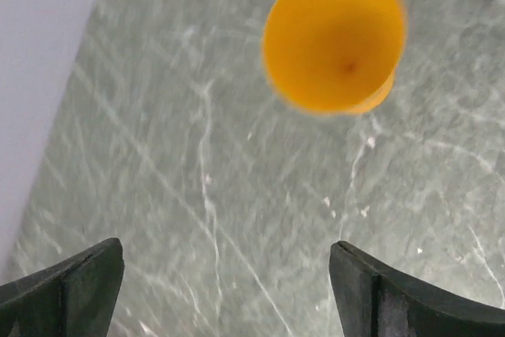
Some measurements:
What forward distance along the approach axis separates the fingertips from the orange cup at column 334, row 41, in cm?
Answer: Around 12.7 centimeters
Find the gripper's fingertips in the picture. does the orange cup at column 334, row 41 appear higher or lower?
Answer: Higher
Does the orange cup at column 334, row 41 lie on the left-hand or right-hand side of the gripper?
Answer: Right
